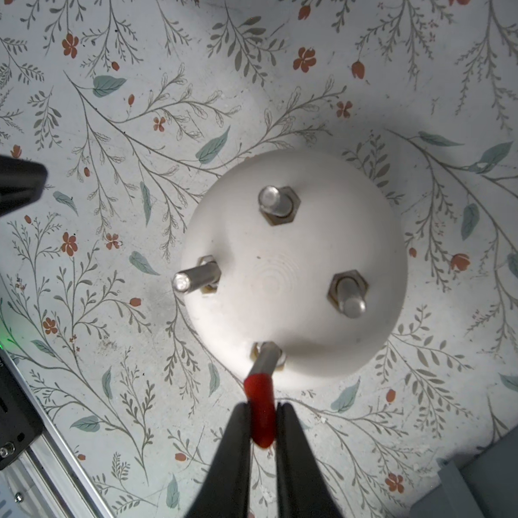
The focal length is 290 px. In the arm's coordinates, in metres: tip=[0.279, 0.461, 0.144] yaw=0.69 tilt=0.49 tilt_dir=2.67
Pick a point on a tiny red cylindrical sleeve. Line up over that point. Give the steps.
Tiny red cylindrical sleeve: at (257, 390)
Where the gripper would land: (268, 419)
Offset right in the picture ~ -0.001 m
Offset up in the picture ~ 0.014 m
Picture right, in the arm's axes = (cos(yaw), sin(yaw)) = (cos(0.69), sin(0.69)) = (0.771, 0.637)
Picture up, in the arm's axes = (-sin(yaw), cos(yaw)) = (-0.637, 0.771)
Move = offset right * picture right + offset up * picture up = -0.001 * (0.771, 0.637) + 0.014 * (-0.637, 0.771) = (-0.010, 0.010) m
Goal = tip + move = (0.279, 0.461) + (-0.010, 0.010) = (0.269, 0.471) m
Length of the move = sqrt((-0.010)**2 + 0.010**2) = 0.014 m
Lined up before moving (within 0.02 m)? 0.014 < 0.02, so yes
